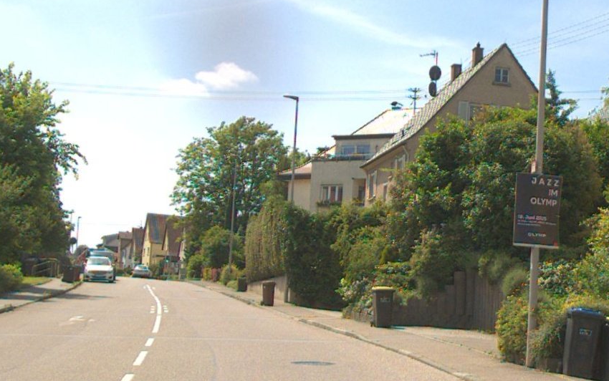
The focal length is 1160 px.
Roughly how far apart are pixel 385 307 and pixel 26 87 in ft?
89.3

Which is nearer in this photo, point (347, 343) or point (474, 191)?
point (347, 343)

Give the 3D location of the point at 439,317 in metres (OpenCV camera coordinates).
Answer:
(3.90, 3.50, 33.23)

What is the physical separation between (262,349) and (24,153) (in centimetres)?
3025

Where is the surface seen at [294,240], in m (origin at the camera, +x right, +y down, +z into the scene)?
(-0.40, 2.04, 49.08)

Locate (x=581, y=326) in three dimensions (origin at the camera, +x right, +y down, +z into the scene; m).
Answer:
(4.47, 2.09, 18.29)

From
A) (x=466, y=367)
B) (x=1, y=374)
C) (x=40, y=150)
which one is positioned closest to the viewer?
(x=1, y=374)

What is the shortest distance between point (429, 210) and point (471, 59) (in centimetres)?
2724

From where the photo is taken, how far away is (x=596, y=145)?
36.9m

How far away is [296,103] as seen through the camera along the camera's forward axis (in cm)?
5049

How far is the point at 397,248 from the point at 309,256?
13532mm

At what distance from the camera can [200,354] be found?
23.0 meters

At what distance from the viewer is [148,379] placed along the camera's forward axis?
705 inches

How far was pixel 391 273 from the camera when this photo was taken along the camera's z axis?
35.4m

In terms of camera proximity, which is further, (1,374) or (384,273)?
(384,273)

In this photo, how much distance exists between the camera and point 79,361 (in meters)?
21.1

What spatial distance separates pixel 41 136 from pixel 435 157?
25.7m

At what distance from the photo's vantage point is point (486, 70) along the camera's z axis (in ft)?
186

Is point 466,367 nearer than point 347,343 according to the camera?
Yes

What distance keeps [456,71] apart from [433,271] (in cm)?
3207

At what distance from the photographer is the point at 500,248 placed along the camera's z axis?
106 ft

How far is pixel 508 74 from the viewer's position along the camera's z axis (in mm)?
57017

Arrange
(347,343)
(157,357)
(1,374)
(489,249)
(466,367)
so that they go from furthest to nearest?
(489,249) → (347,343) → (157,357) → (466,367) → (1,374)
